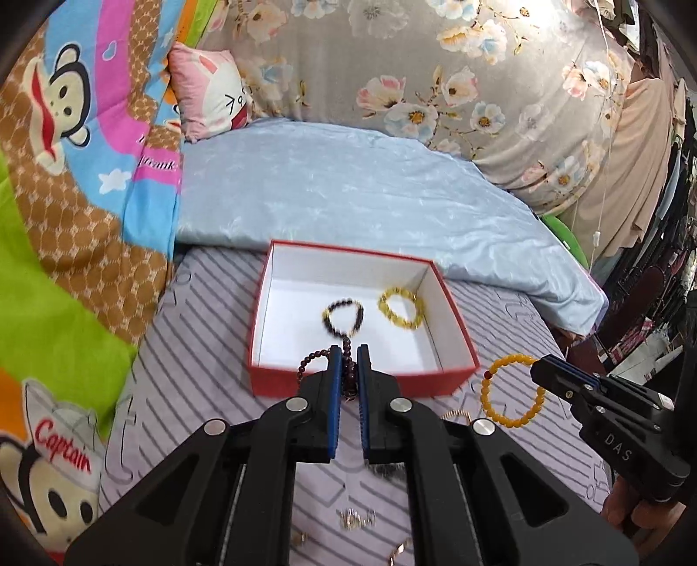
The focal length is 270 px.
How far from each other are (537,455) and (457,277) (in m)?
0.33

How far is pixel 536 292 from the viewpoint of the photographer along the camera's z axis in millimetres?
508

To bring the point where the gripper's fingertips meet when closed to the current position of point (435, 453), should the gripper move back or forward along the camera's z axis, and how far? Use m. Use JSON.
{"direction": "back", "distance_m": 0.074}

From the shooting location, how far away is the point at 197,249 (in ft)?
1.22

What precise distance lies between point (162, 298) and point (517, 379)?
20.18 inches

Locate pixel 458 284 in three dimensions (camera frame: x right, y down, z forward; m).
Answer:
(0.200, 0.004, 0.459)

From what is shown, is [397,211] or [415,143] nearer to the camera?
[397,211]

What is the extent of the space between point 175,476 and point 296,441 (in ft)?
0.12

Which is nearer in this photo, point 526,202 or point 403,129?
point 403,129

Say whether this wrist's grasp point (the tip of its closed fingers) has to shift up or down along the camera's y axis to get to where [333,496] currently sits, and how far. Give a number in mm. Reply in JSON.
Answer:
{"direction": "down", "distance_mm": 156}

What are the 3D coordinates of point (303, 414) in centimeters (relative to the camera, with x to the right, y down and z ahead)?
(-1.4, 4.1, 7.5)

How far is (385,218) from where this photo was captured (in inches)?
19.85

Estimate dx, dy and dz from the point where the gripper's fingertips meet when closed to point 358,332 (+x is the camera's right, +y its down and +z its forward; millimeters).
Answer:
(12, 27, 201)

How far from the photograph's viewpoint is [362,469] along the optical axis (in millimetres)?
209

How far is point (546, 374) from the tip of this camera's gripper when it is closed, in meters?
0.14

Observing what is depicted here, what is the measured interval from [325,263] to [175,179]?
330 mm

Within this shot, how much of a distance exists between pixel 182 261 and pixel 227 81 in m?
0.69

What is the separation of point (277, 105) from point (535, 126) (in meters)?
1.12

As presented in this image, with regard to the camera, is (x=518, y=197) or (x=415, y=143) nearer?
(x=415, y=143)

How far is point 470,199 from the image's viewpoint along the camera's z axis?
777 mm

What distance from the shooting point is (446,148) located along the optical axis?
1048 mm

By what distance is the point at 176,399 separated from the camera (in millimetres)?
207

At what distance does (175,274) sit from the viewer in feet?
1.12

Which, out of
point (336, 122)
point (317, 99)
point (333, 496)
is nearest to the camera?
point (333, 496)

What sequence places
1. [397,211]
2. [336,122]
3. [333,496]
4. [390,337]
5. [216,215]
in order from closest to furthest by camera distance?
[333,496] < [390,337] < [216,215] < [397,211] < [336,122]

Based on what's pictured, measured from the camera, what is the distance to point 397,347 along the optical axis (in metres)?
0.33

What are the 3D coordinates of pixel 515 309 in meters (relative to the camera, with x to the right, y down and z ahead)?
(0.323, 0.051, 0.447)
